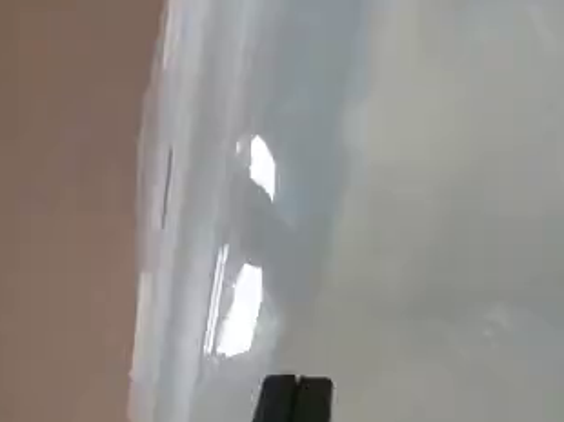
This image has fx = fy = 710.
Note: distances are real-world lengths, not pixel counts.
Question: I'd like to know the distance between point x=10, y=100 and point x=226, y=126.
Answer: 9.3 cm.

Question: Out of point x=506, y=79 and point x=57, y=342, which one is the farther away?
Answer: Point x=57, y=342.

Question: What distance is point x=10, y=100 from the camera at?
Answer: 29.4 cm.

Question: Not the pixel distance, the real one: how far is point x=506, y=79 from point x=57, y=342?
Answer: 24.1 cm.

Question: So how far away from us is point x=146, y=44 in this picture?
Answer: 27.4 cm.

